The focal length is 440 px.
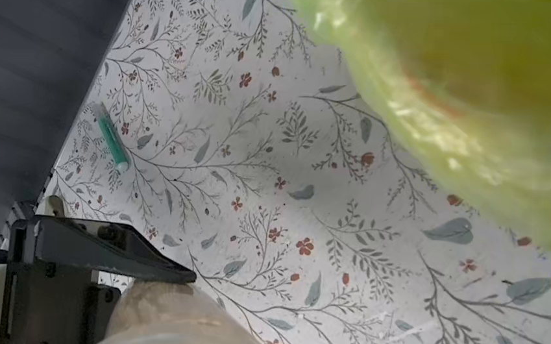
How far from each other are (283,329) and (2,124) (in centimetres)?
55.3

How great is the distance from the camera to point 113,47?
0.68m

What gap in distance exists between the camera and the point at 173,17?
61.3 centimetres

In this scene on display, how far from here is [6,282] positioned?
20.4cm

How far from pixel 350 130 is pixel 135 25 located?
398 mm

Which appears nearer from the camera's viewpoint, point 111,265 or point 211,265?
point 111,265

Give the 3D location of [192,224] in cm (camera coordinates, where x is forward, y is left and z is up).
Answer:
(50.9, 10.1, -5.8)

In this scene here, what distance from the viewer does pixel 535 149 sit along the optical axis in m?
0.10

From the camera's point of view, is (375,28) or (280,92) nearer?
(375,28)

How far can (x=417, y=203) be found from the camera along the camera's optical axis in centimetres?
39.2

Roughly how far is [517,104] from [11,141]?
0.76m

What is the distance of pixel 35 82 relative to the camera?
66.5 centimetres

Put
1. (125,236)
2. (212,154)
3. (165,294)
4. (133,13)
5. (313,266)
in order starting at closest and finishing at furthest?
(165,294), (125,236), (313,266), (212,154), (133,13)

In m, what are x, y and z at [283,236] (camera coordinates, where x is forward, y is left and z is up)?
(0.445, -0.005, -0.061)

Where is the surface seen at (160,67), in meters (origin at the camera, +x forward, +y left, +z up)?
(0.604, 0.164, 0.134)

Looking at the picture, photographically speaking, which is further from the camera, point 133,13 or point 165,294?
point 133,13

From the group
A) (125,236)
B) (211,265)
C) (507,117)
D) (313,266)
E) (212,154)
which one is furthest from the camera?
(212,154)

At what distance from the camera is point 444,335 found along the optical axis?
0.36 m

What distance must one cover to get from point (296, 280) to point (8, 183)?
0.57 metres

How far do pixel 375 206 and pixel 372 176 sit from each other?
0.085 ft

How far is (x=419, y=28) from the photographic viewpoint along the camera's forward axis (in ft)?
0.39

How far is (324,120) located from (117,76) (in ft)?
1.19

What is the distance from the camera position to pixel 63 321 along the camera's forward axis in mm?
215
